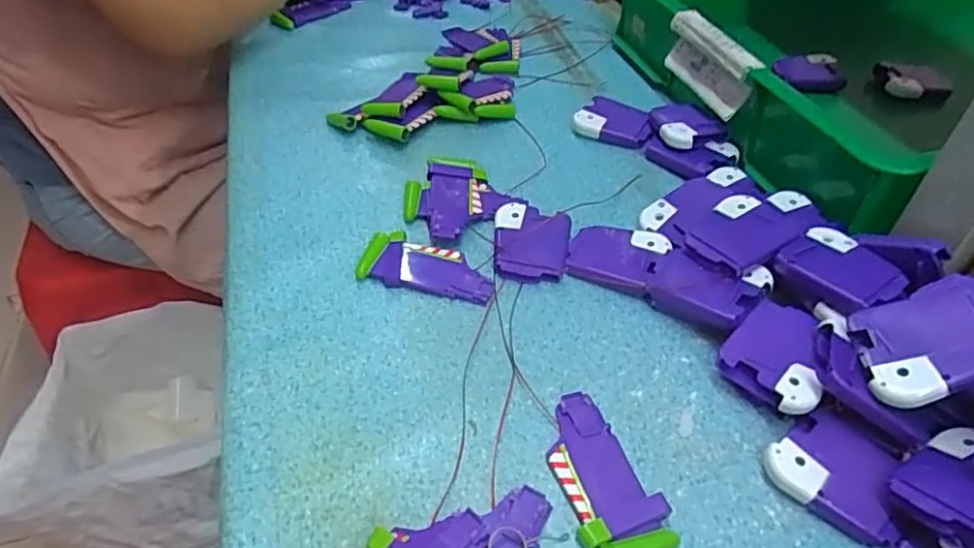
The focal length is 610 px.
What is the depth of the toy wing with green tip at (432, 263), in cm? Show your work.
Edges: (362, 253), (493, 283)
Actual size ≈ 8.9 cm
Size in pixels = √((493 - 362)² + (283 - 253)²) = 134 px
Depth = focal length · actual size / size in pixels = 610 · 8.9 / 134 = 40.5 cm
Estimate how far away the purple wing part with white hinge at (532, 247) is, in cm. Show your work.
Edges: (526, 204), (526, 282)
Actual size ≈ 5.3 cm
Size in pixels = 282 - 204 = 78 px
Depth = focal length · actual size / size in pixels = 610 · 5.3 / 78 = 41.4 cm
